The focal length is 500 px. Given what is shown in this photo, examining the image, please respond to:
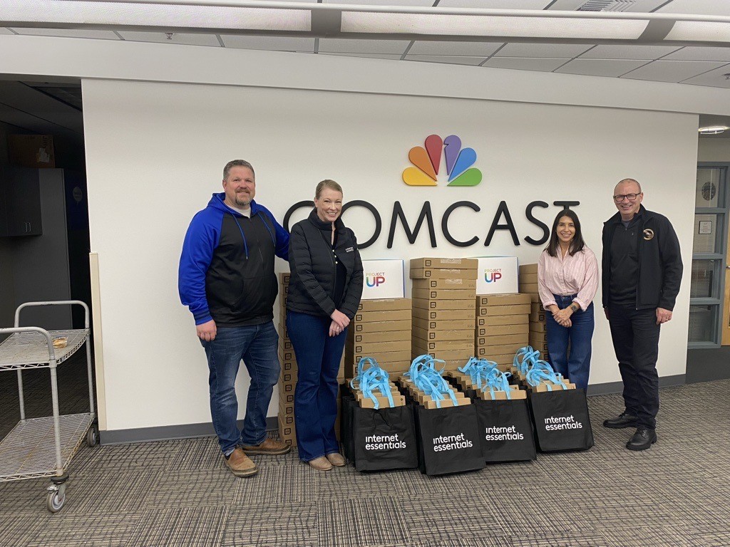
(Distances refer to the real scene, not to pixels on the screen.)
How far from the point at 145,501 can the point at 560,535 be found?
196 cm

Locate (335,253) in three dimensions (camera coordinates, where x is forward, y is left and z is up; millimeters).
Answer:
(2725, 162, 107)

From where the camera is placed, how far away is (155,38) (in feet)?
9.62

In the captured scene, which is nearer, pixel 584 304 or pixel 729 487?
pixel 729 487

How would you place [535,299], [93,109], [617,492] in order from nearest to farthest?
[617,492] < [93,109] < [535,299]

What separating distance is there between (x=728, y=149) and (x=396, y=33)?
4877mm

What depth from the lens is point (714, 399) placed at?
391 centimetres

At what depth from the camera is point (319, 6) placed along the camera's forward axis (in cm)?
211

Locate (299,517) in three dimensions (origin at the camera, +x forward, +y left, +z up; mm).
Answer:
(2312, 307, -1135)

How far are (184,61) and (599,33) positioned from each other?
7.66 ft

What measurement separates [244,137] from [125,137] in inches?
28.1

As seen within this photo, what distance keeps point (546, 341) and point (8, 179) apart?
5620mm

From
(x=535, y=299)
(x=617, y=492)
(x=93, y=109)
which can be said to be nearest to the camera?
(x=617, y=492)

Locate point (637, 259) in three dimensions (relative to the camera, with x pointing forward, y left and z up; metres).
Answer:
(3.07, -1.68, 0.09)

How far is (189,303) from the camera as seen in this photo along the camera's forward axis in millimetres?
2574

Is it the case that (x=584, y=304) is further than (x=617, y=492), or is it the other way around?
(x=584, y=304)

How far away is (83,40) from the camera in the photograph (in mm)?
2914

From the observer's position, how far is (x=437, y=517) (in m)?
2.31

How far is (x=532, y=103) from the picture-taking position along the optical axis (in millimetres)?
3715

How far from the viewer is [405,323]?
3223 millimetres

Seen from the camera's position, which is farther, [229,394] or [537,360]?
[537,360]

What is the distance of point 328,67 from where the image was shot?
3.27m

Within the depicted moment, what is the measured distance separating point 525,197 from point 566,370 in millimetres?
1308
